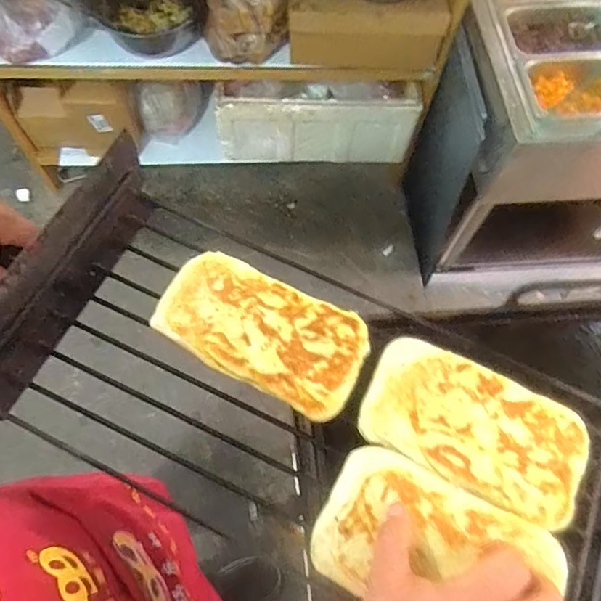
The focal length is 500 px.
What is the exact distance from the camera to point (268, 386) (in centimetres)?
40.1

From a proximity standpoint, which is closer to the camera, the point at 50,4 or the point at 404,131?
the point at 50,4

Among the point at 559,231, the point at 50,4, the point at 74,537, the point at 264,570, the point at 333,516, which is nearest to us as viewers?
the point at 333,516

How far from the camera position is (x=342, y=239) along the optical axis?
156.4cm

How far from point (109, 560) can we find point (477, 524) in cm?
31.2

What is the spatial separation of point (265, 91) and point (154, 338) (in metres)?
0.749

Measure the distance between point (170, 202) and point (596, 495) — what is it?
4.688ft

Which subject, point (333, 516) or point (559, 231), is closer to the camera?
point (333, 516)

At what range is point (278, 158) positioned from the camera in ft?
4.698

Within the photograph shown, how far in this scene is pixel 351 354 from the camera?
0.416 meters

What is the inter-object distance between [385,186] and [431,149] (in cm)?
19.5

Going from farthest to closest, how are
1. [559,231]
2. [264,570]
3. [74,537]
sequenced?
[559,231] > [264,570] > [74,537]

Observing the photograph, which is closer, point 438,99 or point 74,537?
point 74,537

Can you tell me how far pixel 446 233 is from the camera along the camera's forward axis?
1364 mm

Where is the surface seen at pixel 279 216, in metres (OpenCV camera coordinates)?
(-0.066, -0.268, 1.599)

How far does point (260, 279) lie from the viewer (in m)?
0.441

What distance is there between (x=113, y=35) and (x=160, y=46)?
3.92 inches

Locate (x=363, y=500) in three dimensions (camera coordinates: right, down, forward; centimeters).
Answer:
(4.7, 14.9, 37.2)

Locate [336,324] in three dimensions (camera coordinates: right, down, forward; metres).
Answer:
(0.031, 0.021, 0.427)

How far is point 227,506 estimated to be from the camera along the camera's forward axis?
130.1 centimetres

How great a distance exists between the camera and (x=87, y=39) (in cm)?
113.9

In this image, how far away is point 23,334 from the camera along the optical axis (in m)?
0.417

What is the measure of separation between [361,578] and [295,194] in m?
1.348
